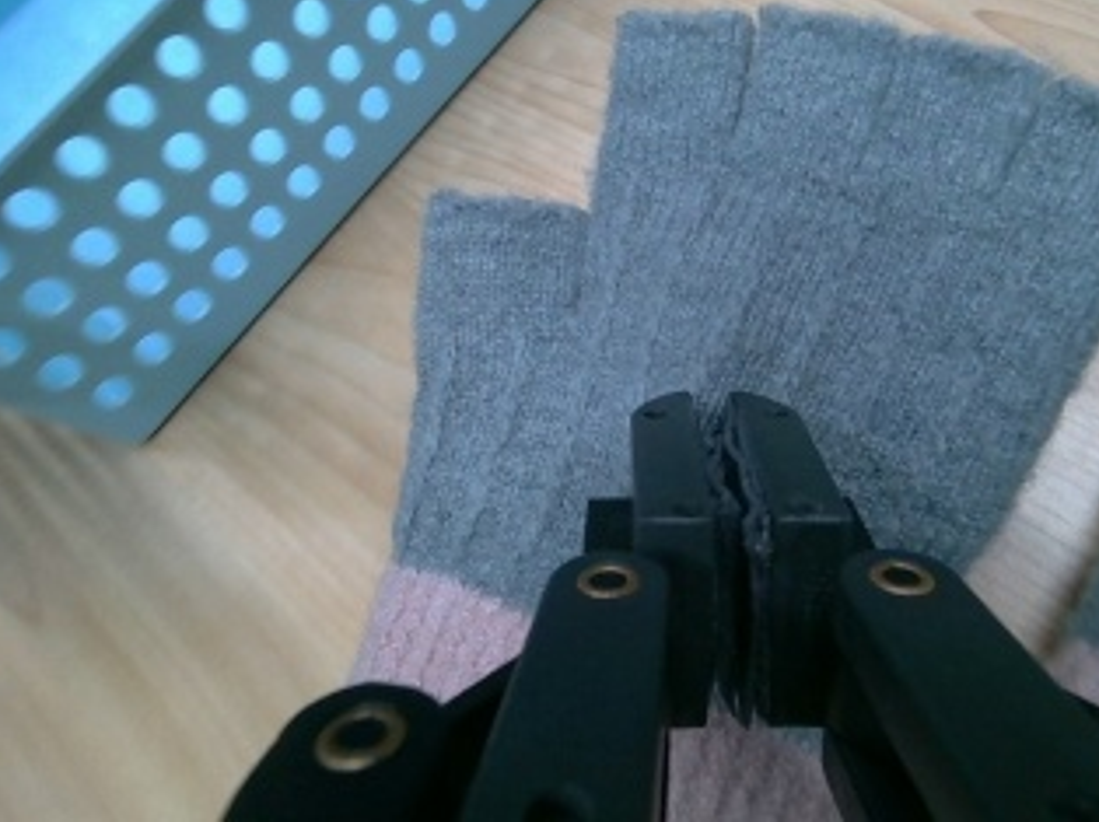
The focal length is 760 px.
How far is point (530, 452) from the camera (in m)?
0.169
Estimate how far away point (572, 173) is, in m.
0.223
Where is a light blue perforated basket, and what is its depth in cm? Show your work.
Location: (113, 253)
Edge pixels: (96, 67), (306, 253)
Apparent size = sqrt((306 - 96)^2 + (253 - 67)^2) = 281 px
True size: about 7.1 cm
Distance from the camera = focal length * true size / apparent size = 760 * 7.1 / 281 = 19.2 cm
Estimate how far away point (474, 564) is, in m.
0.173
